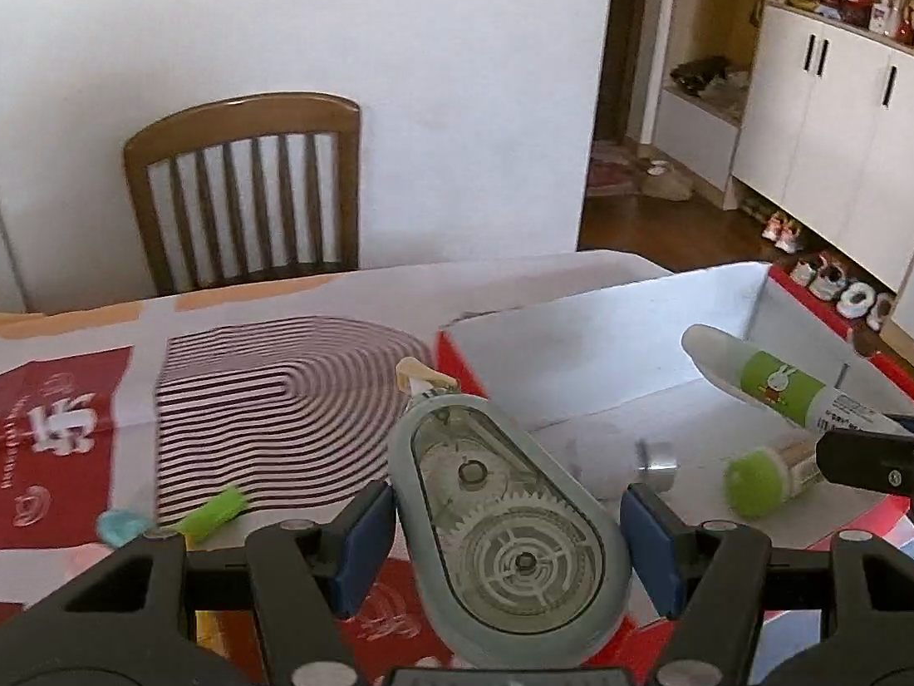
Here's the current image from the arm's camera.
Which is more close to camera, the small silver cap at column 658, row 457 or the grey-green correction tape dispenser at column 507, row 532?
It looks like the grey-green correction tape dispenser is nearer.

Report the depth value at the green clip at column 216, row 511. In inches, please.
Looks like 13.7 in.

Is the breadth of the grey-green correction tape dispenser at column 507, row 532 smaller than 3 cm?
No.

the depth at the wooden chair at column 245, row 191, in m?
That's 1.125 m.

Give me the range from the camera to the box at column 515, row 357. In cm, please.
Roughly 40.2 cm.

